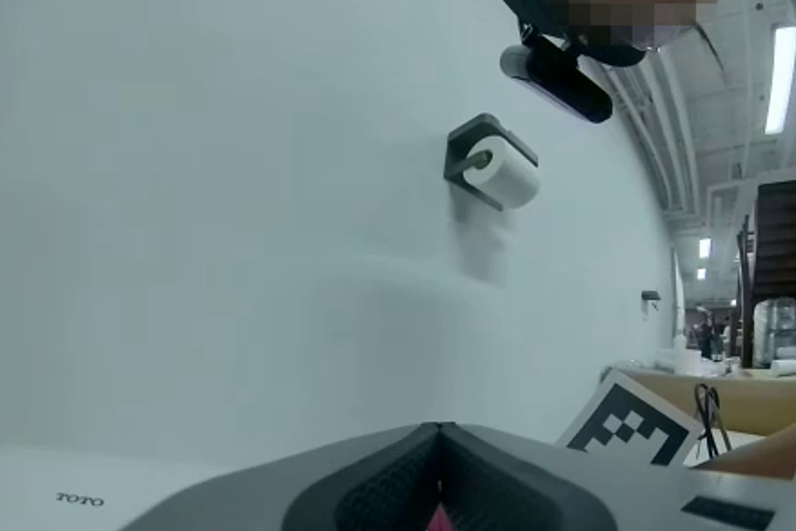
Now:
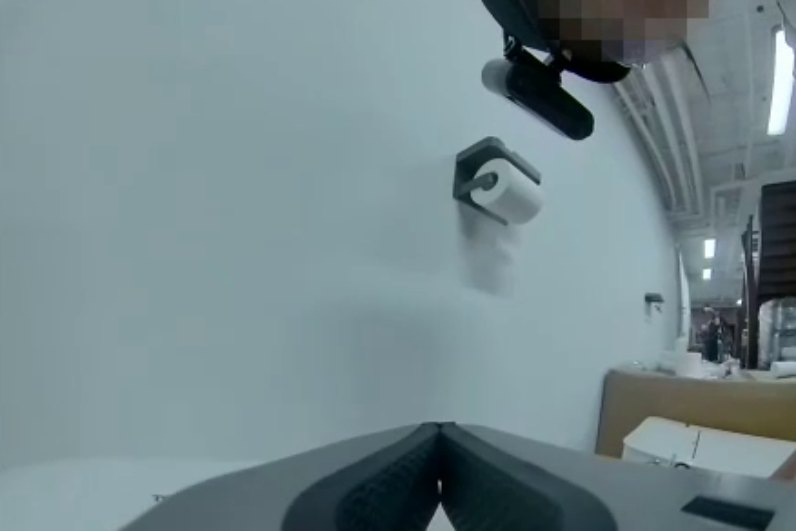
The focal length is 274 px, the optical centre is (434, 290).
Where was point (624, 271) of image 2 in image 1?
[622, 268]
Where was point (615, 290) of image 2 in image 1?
[613, 285]
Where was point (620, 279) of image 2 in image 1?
[618, 275]
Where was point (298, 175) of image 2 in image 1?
[277, 147]
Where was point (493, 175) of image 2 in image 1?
[487, 153]
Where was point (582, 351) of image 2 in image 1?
[579, 347]
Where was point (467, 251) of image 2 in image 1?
[460, 236]
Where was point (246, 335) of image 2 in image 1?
[213, 317]
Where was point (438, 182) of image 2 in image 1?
[430, 163]
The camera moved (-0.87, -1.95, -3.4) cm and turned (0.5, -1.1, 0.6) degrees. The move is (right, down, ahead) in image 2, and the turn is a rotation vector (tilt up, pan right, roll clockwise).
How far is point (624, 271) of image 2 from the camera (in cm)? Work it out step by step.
In image 1: (622, 268)
Lens distortion: too large to triangulate
Depth ≈ 121.9 cm
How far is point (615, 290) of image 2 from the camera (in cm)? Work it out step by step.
In image 1: (613, 285)
Lens distortion: too large to triangulate
Depth ≈ 109.6 cm
